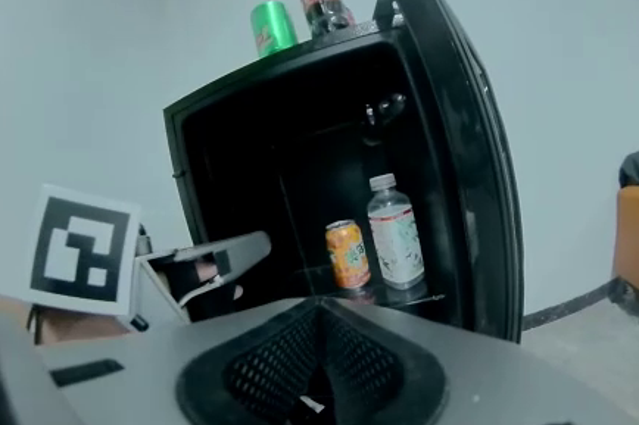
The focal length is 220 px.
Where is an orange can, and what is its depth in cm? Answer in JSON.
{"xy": [349, 256], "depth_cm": 35.9}
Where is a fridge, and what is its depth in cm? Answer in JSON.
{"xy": [252, 162], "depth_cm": 46.0}
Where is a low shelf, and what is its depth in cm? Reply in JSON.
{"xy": [423, 297], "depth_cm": 28.7}
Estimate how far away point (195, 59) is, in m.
0.89
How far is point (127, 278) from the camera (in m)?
0.10
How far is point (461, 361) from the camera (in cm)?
5.3
